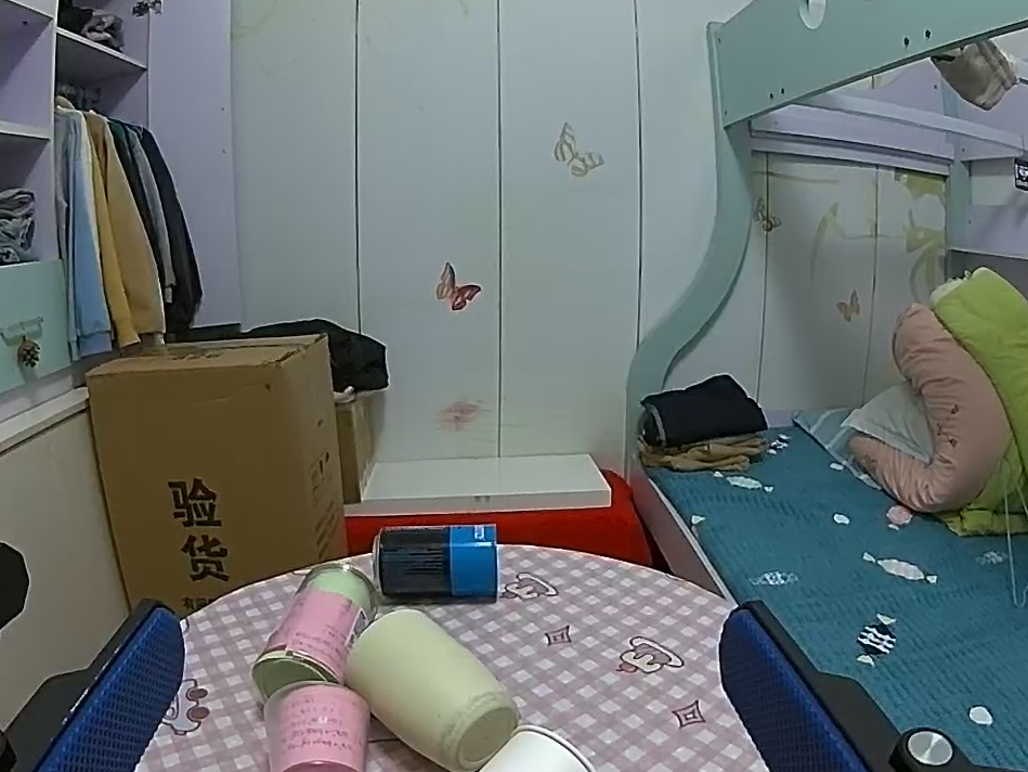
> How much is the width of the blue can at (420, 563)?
roughly 6.6 centimetres
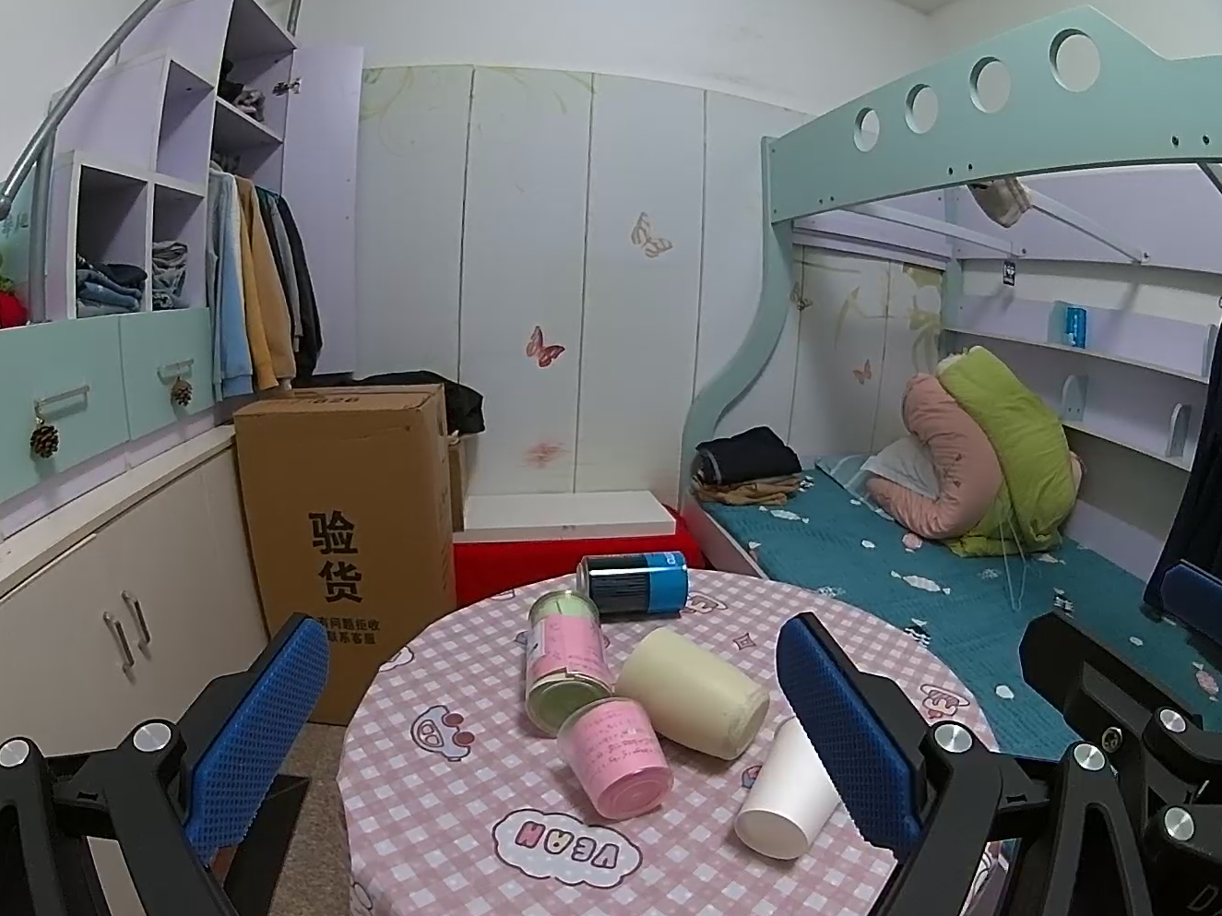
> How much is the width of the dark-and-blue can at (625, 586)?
roughly 6.5 centimetres
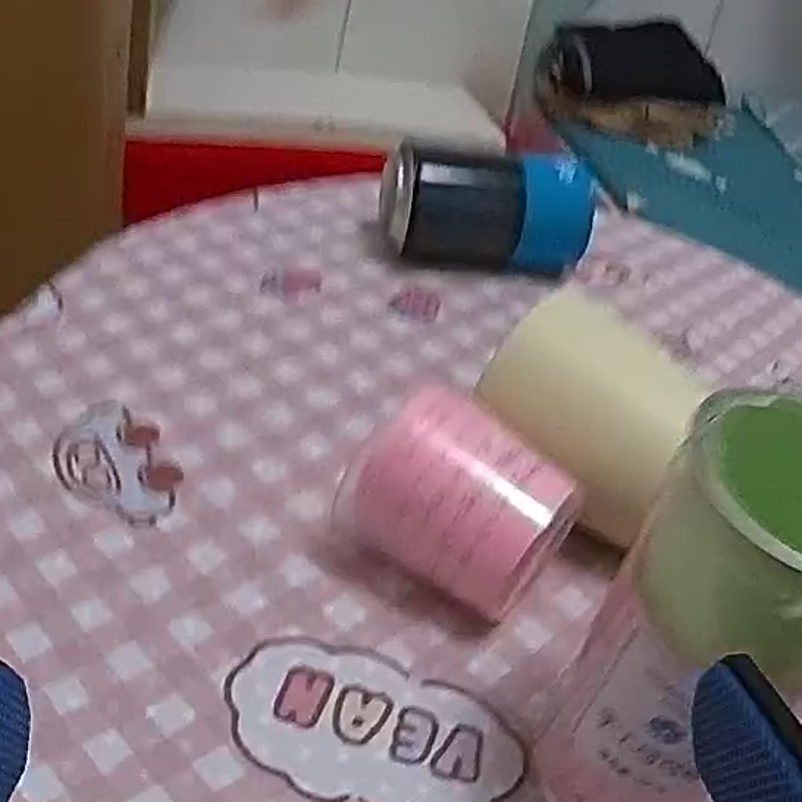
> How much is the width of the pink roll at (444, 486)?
roughly 7.1 centimetres
